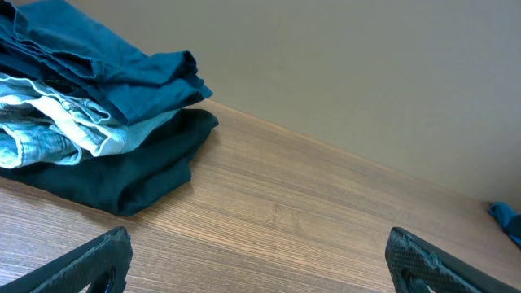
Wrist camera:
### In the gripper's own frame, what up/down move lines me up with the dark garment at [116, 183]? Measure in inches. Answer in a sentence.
The gripper should go 2.8 in down.

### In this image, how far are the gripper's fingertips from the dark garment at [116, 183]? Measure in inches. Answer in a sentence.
I'd put it at 8.3 in.

